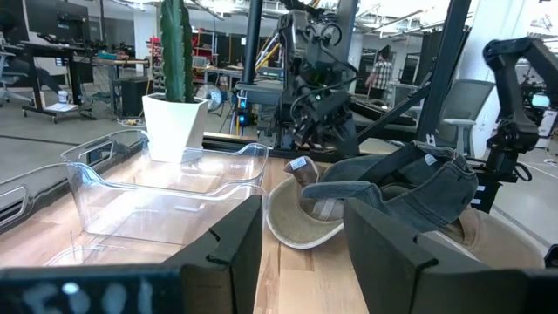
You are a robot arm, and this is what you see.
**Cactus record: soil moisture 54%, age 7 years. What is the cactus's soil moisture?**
54%

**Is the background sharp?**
It is a little soft, but the room's furniture and equipment can still be made out.

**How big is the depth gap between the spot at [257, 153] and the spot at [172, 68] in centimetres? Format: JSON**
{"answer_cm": 10.7}

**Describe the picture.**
Dark gripper fingers reach over a wooden tabletop holding clear plastic bins, a cactus in a white pot and a beige container with dark denim-like cloth, with robot arms and a workspace behind.

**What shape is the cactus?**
It is a tall, upright column with ridges running along it.

